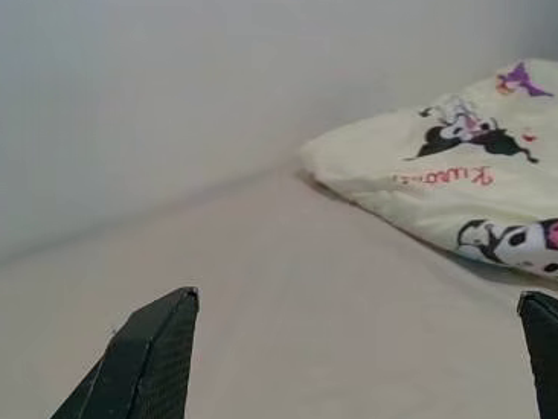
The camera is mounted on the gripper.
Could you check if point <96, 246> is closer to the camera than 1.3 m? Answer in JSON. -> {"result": true}
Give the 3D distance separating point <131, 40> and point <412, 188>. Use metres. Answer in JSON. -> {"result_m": 0.474}
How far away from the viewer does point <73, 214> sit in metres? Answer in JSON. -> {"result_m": 0.973}
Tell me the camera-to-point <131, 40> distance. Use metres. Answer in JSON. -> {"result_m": 0.927}
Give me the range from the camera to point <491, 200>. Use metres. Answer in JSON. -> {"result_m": 0.879}
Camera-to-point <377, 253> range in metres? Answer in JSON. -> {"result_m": 0.879}
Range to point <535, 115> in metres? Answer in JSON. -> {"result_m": 1.115}
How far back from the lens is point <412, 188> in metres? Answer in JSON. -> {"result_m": 0.924}
